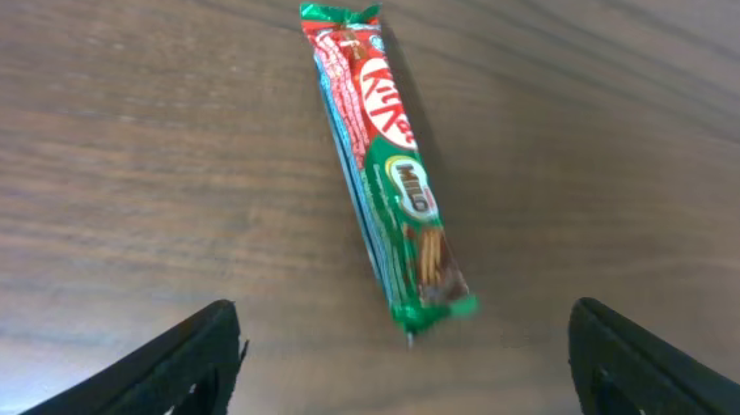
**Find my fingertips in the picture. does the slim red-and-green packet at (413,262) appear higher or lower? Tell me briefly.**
The slim red-and-green packet at (413,262) is higher in the picture.

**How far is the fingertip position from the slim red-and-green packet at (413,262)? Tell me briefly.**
The fingertips are 7 cm from the slim red-and-green packet.

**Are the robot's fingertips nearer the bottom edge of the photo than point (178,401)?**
No.

